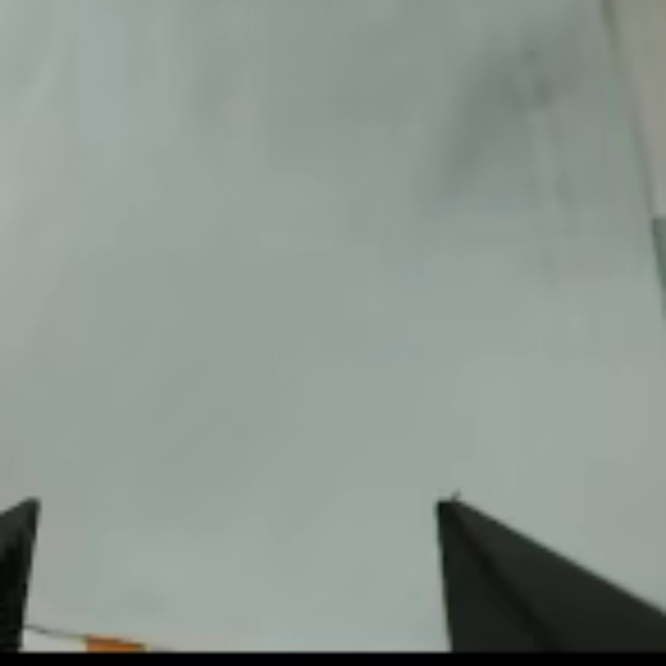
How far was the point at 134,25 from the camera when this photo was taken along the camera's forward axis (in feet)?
0.944

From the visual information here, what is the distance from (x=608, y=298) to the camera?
0.233 meters

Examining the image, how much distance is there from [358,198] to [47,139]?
0.116 meters

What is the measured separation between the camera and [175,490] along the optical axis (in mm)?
340

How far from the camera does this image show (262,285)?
0.951 ft

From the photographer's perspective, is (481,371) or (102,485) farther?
(102,485)

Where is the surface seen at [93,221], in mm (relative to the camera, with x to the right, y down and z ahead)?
(-75, -35, 323)

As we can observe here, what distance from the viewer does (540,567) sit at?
164 millimetres

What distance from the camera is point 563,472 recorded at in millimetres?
252

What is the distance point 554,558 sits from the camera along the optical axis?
17.0cm

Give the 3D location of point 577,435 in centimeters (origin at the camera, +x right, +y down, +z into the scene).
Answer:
(5.6, 2.4, 24.8)

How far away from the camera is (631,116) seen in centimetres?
21.8

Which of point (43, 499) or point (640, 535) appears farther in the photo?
point (43, 499)

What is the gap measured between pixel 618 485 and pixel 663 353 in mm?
34

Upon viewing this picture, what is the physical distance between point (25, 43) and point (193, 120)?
0.236 feet

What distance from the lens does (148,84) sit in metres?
0.291

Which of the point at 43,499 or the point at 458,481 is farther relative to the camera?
the point at 43,499

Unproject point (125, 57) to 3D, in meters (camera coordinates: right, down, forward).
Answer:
(-0.059, -0.079, 0.293)

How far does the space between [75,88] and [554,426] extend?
0.171m

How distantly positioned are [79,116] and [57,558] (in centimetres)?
17.6

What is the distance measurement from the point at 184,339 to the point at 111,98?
0.246 ft
